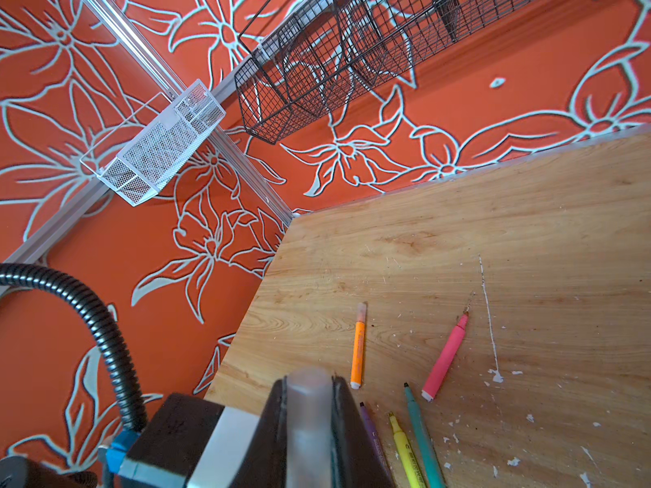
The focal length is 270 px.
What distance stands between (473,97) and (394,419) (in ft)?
1.645

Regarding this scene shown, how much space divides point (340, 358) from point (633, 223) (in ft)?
1.395

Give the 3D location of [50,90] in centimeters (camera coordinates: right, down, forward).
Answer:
(-53.2, -27.8, 48.8)

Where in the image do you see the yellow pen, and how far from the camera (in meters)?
(404,452), 0.335 meters

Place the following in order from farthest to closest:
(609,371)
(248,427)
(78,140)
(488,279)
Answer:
(78,140) → (488,279) → (609,371) → (248,427)

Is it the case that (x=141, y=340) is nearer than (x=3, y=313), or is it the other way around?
(x=3, y=313)

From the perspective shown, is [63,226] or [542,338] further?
[63,226]

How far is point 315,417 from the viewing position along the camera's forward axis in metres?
0.075

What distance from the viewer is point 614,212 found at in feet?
1.236

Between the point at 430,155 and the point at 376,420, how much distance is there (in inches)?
19.03

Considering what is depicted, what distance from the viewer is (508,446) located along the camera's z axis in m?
0.301

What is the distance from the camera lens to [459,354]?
0.377 meters

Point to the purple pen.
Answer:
[372, 440]

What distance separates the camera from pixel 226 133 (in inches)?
29.41

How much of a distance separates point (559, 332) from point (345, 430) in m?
0.377

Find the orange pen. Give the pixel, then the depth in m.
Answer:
(358,345), 0.457 m

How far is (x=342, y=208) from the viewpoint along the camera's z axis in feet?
2.476

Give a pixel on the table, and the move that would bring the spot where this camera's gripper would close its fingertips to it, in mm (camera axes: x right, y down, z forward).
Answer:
[562, 253], offset (319, -37, 287)

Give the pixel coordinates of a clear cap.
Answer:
[308,423]

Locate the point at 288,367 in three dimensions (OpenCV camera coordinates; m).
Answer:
(-0.073, 0.221, 0.525)

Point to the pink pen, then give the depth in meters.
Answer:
[444, 359], 0.372 meters

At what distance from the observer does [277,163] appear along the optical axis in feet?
2.524

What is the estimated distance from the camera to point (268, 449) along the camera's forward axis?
62mm
